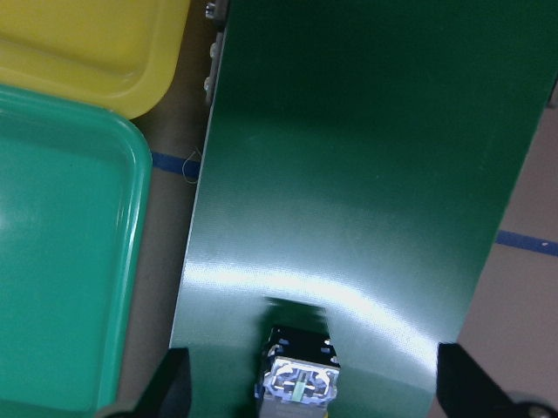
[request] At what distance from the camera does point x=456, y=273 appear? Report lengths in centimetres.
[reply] 20.5 centimetres
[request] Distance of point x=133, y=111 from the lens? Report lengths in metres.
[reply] 0.216 metres
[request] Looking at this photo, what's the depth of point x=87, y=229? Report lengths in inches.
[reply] 10.2 inches
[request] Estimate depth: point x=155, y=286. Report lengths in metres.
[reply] 0.276 metres
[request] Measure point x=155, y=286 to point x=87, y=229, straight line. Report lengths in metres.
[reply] 0.057 metres
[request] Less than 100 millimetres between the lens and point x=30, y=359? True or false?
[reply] false
